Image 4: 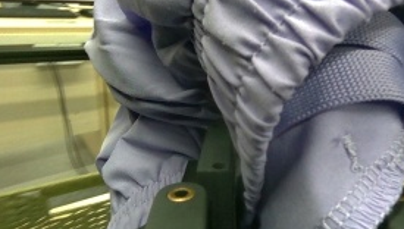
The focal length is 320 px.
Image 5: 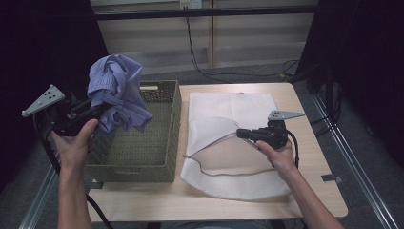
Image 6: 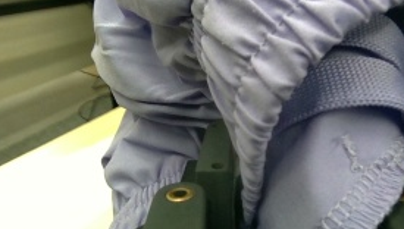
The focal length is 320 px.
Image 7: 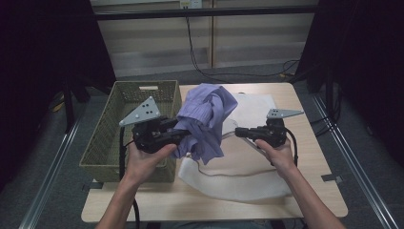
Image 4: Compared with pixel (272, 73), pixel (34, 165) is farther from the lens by 4.4ft.
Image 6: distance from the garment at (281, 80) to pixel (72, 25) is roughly 5.7ft
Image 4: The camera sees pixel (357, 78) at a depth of 0.2ft.
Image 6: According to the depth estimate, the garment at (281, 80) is 0.2ft from the camera.
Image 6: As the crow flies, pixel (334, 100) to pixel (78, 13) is 5.8ft.
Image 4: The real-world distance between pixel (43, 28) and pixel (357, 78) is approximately 4.7ft.
